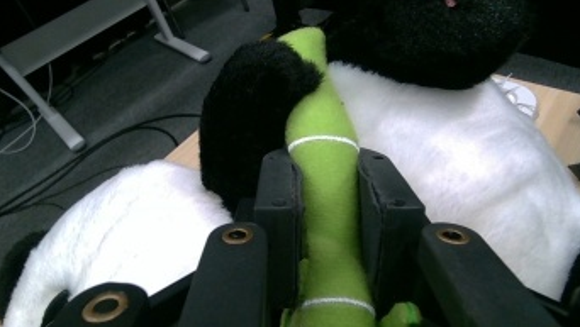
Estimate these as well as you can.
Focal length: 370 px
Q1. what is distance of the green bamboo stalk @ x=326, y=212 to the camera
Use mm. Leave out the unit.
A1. 88

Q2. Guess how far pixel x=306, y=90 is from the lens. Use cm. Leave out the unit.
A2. 10.7

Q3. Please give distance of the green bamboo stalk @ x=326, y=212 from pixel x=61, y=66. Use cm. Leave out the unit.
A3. 246.2

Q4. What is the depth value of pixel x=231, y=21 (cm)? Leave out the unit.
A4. 224.2

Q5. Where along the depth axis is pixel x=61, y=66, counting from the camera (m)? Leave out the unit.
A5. 2.093

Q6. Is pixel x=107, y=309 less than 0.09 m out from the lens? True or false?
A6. true

